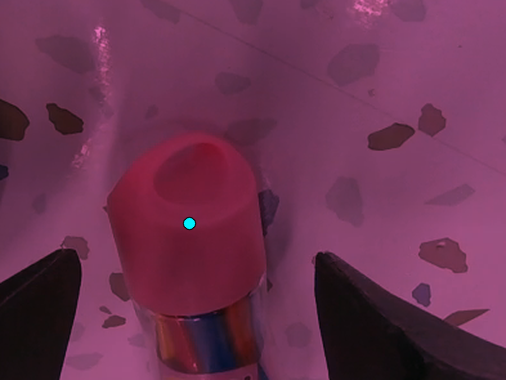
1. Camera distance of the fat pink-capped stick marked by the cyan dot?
12.5cm
